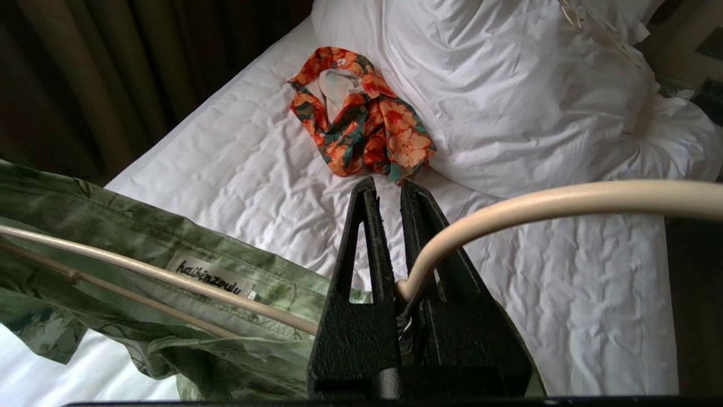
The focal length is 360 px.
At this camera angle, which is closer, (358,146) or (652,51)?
(358,146)

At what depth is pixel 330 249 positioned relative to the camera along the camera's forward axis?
725 mm

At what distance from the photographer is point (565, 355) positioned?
648mm

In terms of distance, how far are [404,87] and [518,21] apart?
269mm

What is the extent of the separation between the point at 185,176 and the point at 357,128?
379 mm

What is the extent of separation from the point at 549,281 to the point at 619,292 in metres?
0.145

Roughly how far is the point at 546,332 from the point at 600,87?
521 millimetres

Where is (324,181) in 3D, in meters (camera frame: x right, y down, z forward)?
(-0.086, -0.054, 0.819)

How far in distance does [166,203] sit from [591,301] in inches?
34.17

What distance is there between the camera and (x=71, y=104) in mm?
1368

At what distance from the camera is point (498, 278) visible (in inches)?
28.61

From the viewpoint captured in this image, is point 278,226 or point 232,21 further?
point 232,21

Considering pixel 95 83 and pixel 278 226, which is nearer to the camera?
pixel 278 226

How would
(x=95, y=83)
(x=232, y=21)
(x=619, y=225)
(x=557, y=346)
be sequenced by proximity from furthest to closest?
1. (x=232, y=21)
2. (x=95, y=83)
3. (x=619, y=225)
4. (x=557, y=346)

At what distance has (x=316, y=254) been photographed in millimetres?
705

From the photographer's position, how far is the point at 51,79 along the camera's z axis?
128.3 centimetres

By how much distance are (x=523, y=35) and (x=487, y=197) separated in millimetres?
346

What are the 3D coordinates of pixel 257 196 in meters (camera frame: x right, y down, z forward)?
(-0.221, -0.018, 0.765)

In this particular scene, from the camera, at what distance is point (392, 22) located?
0.871 meters

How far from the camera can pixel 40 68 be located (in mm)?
1245

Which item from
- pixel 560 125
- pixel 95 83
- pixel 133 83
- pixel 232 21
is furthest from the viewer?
pixel 232 21

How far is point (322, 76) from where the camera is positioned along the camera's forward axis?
3.083 ft

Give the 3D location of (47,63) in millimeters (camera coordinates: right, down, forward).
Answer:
(-1081, -487, 1242)
